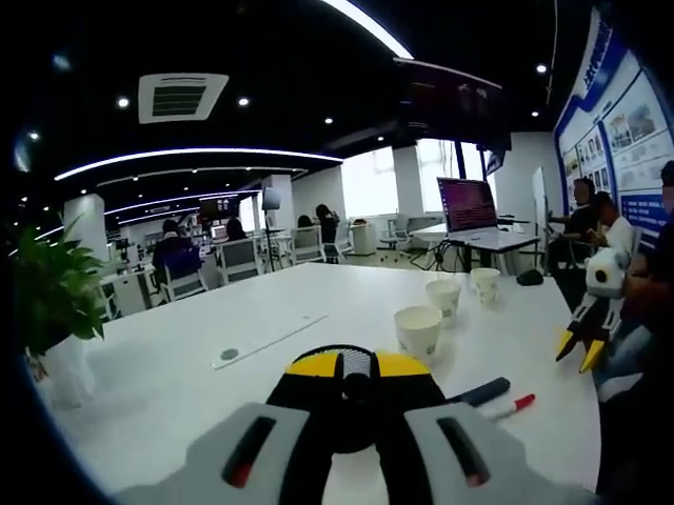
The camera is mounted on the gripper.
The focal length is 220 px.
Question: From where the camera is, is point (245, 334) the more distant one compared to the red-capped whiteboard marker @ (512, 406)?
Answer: Yes.

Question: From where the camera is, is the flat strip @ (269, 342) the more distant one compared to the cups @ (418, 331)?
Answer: Yes.

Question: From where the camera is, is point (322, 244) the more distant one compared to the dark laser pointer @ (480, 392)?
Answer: Yes.

